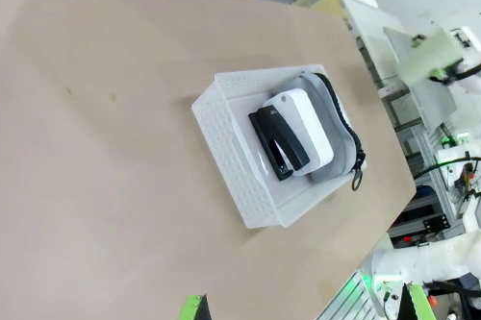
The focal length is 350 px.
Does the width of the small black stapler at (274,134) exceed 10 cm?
no

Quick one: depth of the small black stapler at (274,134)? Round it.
roughly 54 cm

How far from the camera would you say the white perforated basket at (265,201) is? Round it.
roughly 44 cm

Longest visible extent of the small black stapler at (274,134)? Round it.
roughly 11 cm

